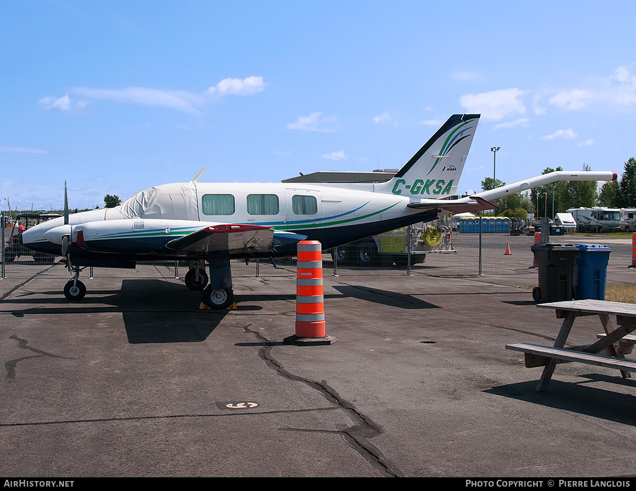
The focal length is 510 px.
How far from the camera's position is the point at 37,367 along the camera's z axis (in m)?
6.48

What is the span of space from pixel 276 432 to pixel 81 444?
5.15ft

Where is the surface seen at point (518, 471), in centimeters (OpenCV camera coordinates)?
(145, 163, 366)

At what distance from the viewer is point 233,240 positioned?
10.7 metres

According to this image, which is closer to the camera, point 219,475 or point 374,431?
point 219,475

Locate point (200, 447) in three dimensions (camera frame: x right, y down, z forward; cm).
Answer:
(-94, 161, 404)

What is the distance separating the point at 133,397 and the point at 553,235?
66368 millimetres

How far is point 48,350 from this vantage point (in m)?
7.38

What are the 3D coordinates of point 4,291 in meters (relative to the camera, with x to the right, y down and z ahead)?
(-8.89, 1.29, 14.38)

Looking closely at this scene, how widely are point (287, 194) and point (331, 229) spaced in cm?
150

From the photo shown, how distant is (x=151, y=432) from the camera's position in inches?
172

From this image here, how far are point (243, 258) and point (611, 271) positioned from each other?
16.1 metres

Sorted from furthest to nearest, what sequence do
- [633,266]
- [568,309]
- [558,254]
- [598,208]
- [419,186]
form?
1. [598,208]
2. [633,266]
3. [419,186]
4. [558,254]
5. [568,309]

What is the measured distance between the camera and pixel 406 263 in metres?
22.9

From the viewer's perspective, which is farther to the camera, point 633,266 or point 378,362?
point 633,266

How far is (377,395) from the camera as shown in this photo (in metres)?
5.42

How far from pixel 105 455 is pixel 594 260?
37.4 ft

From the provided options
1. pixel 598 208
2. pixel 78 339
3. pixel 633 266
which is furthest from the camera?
pixel 598 208

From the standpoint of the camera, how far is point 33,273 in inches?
777

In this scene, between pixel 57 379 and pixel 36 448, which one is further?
pixel 57 379

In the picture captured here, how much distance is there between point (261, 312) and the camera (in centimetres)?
1104

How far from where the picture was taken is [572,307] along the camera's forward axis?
5.50 meters

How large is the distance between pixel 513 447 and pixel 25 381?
5.23 meters
